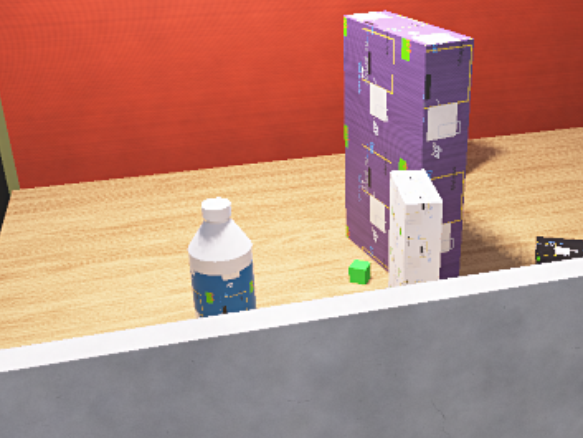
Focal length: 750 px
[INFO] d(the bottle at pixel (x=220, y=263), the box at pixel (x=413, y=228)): 0.201 m
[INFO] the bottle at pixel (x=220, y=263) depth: 0.780 m
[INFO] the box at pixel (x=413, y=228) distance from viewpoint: 0.757 m
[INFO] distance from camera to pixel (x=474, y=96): 1.528 m
